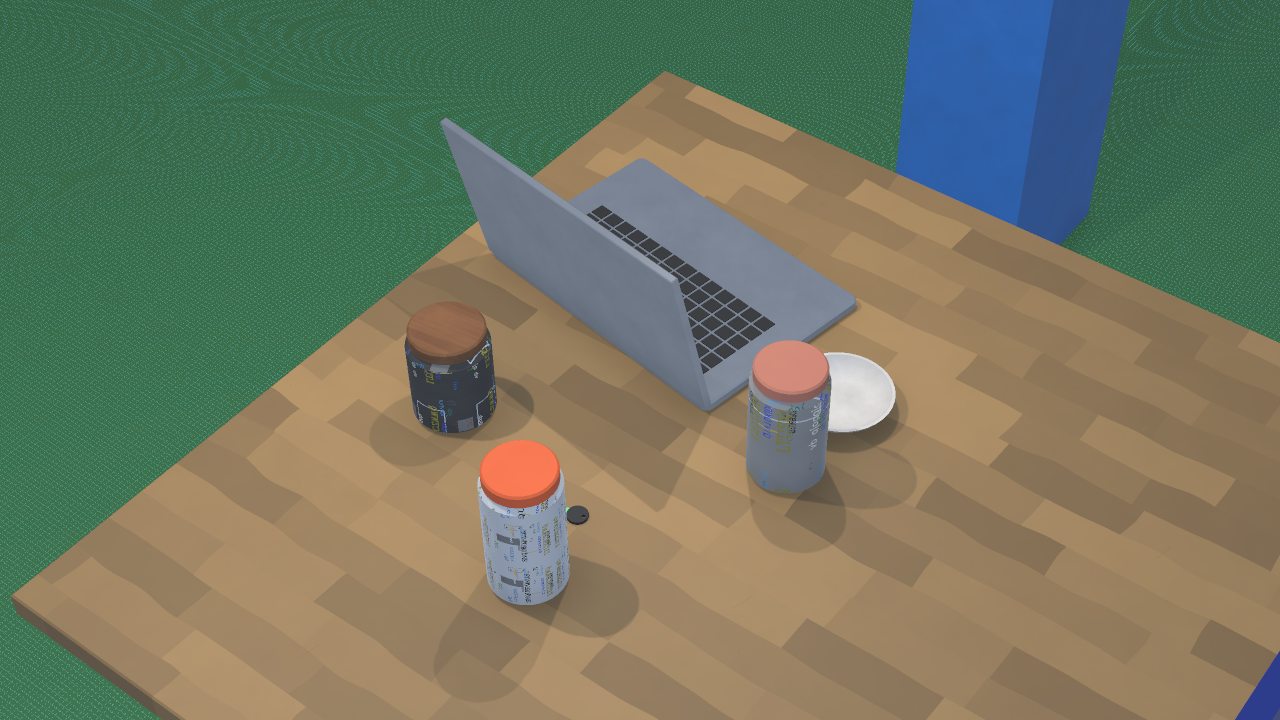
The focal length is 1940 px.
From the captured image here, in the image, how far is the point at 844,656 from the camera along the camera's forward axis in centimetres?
170.8

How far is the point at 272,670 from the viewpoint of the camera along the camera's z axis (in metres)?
1.705

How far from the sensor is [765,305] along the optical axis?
2013mm

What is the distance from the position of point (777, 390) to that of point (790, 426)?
0.043 metres

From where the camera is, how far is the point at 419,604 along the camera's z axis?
1755mm

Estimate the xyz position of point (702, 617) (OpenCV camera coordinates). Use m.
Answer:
(0.056, 0.231, 1.741)

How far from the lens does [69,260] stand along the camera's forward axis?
3.383 meters

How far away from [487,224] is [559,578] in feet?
1.489

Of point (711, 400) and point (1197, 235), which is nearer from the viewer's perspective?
point (711, 400)

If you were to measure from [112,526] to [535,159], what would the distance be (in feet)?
6.044

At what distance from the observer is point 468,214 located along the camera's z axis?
11.342 feet

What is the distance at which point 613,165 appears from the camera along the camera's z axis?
2199 millimetres

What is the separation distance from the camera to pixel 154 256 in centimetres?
338.7

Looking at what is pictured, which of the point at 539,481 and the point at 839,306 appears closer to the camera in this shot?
the point at 539,481

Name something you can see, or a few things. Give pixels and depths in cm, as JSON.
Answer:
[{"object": "jar", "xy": [788, 416], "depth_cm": 176.3}]

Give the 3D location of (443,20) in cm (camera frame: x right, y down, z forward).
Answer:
(-39.4, -68.0, 388.3)

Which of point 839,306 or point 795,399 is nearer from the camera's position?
point 795,399

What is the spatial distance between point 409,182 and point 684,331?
5.900 ft
